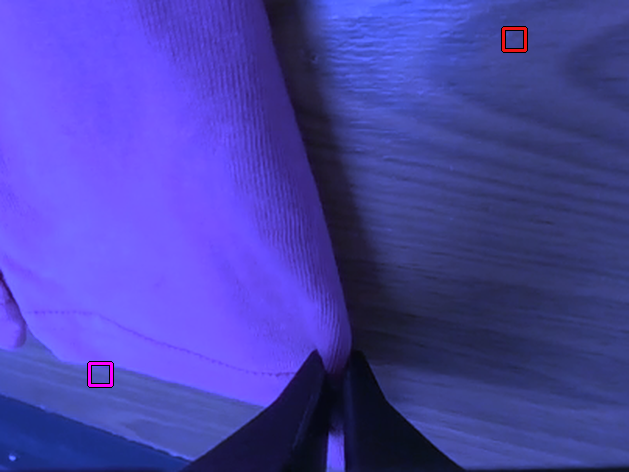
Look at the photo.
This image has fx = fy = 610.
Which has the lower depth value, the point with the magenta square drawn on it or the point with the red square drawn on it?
the point with the red square drawn on it
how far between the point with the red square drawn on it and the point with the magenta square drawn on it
about 210 mm
